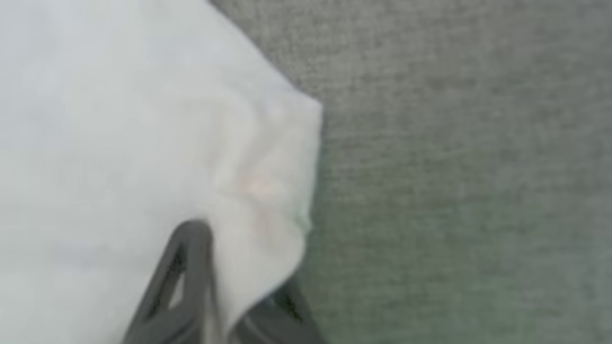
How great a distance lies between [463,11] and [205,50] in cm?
4.7

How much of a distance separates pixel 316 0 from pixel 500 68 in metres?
0.035

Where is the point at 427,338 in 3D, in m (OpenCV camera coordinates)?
(0.021, 0.029, 0.098)

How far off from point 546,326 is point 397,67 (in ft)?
0.169

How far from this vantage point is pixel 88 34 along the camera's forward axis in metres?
0.097

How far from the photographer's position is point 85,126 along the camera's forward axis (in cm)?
9.5

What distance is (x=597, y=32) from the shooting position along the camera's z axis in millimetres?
107

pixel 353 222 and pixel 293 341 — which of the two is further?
pixel 353 222

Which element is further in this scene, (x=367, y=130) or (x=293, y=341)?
(x=367, y=130)

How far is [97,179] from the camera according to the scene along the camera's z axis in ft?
0.309

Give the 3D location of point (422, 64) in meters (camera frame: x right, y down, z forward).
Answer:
(0.020, -0.019, 0.104)

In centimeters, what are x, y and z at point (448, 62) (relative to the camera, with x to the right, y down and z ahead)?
(2.5, -1.9, 10.4)

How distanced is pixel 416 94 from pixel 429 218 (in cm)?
2.2

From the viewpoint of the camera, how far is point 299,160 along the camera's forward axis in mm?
96

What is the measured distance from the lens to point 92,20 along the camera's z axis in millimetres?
97

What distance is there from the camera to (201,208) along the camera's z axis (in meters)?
0.094

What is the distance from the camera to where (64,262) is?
0.301ft

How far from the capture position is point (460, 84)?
104 mm

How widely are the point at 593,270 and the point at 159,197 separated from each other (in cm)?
7.5

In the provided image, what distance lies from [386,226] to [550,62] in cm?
4.1
